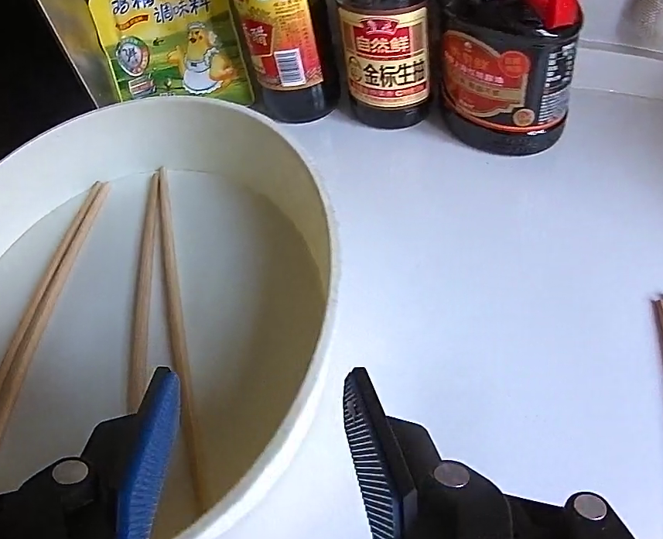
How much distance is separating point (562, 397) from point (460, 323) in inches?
2.76

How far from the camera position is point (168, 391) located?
4.15 inches

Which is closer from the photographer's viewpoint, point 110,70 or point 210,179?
point 210,179

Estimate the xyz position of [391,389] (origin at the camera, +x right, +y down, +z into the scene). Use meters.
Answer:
(0.031, 0.060, 0.237)

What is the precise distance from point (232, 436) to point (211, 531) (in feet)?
0.24

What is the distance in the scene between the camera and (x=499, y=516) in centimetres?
6.8

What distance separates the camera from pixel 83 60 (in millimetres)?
329

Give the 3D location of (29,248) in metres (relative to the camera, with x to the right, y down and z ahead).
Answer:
(-0.216, -0.015, 0.294)

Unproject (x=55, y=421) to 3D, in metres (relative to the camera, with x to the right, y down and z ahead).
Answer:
(-0.147, 0.083, 0.216)

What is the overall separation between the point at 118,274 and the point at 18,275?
89mm

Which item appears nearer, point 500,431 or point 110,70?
point 500,431

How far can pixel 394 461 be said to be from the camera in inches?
3.28

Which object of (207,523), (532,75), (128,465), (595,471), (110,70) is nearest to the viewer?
(128,465)

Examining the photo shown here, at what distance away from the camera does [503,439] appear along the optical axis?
214 mm

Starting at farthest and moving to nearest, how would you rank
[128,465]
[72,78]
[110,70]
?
1. [110,70]
2. [72,78]
3. [128,465]

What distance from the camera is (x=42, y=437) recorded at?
0.692 ft

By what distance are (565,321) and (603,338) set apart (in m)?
0.03

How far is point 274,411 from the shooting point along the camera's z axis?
0.696 ft

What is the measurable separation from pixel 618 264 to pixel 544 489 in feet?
0.48

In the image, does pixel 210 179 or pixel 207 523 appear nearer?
pixel 207 523

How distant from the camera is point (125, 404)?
0.22m

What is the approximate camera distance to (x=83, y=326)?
0.820 ft

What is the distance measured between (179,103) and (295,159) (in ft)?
0.33
